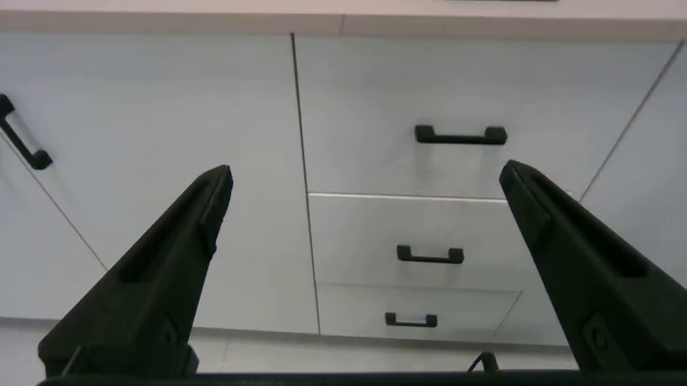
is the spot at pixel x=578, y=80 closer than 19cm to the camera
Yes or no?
no

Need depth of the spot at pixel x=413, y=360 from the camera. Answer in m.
approximately 0.831m

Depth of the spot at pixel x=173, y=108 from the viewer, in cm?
approximately 38.4cm

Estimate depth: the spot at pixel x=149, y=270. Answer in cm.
approximately 8.4cm

